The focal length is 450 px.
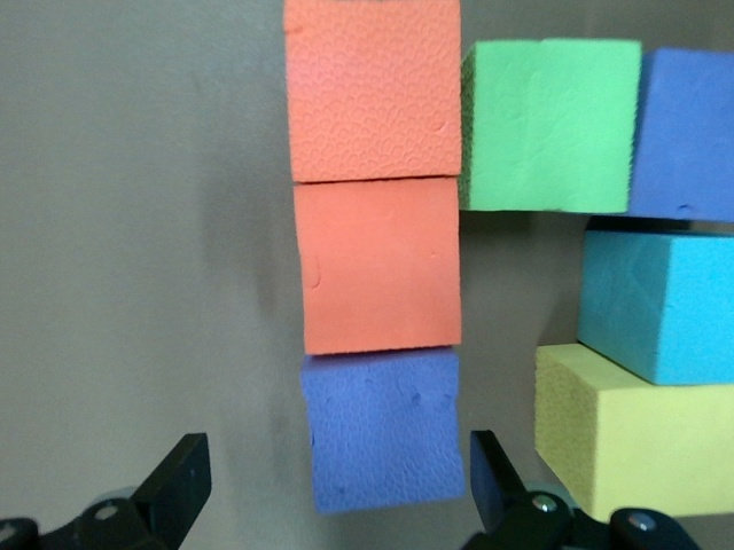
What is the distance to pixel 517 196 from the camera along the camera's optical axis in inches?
6.31

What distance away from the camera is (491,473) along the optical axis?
12.1cm

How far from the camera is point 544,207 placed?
0.162 m

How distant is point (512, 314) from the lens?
0.230 m

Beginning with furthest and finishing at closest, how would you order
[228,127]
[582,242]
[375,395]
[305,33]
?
[582,242] → [228,127] → [375,395] → [305,33]

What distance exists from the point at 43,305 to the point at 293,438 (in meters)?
0.139

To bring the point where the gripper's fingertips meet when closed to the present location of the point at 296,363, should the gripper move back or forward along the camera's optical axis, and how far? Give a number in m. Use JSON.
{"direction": "forward", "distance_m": 0.063}

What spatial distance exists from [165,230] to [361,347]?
0.381 feet

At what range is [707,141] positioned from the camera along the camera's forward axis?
0.164 m

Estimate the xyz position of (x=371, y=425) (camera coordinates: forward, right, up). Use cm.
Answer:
(16.7, 0.1, -5.6)

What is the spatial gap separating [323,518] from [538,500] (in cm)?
17.2

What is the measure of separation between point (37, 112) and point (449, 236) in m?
0.193

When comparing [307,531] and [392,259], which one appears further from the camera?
[307,531]

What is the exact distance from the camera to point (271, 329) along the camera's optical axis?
8.77 inches

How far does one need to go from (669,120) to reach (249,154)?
17.3 cm

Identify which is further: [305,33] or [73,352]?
[73,352]

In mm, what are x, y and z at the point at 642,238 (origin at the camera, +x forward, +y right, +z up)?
(181, 112, 16)

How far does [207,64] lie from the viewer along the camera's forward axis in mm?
201

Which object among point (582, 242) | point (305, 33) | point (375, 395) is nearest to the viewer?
point (305, 33)

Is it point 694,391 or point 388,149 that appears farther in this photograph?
point 694,391

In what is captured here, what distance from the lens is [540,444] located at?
0.763 ft

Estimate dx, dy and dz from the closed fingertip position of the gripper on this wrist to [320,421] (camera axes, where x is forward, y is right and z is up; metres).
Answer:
(0.002, -0.007, 0.006)

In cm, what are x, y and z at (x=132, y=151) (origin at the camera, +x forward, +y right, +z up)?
(20.4, -11.0, 5.8)

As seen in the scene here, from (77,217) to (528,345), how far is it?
23.2 cm

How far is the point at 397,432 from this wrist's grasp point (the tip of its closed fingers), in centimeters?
2.2

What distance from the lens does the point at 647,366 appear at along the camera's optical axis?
0.585 feet

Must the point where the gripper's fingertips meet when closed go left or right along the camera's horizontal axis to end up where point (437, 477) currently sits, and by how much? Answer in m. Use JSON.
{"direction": "right", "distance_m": 0.037}
